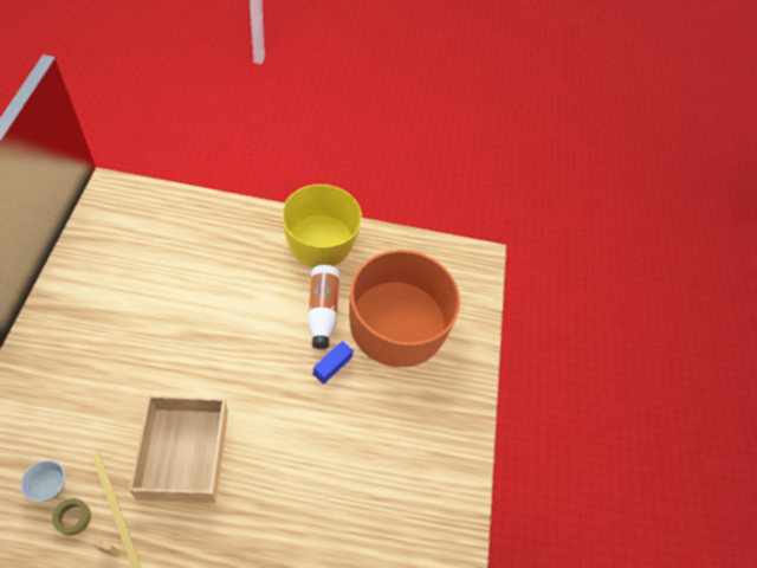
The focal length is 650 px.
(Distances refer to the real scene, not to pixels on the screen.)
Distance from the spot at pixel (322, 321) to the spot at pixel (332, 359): 6.8 centimeters
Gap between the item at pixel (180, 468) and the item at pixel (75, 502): 6.4 centimeters
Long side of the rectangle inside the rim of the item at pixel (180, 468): 13.7 centimeters
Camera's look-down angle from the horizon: 57°
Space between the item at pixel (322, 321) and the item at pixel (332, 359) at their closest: 1.0 centimeters
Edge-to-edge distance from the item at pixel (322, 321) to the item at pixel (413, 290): 2.0 centimeters
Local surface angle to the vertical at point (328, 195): 5°
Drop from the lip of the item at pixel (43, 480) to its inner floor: 2.2 centimeters
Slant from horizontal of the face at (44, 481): 1°
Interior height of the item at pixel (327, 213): 7.8 centimeters
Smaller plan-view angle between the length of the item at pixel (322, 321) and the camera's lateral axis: 89°
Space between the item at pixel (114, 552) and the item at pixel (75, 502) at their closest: 3.9 centimeters
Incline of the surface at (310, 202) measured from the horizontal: 82°
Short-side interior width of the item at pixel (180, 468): 10.8 centimeters
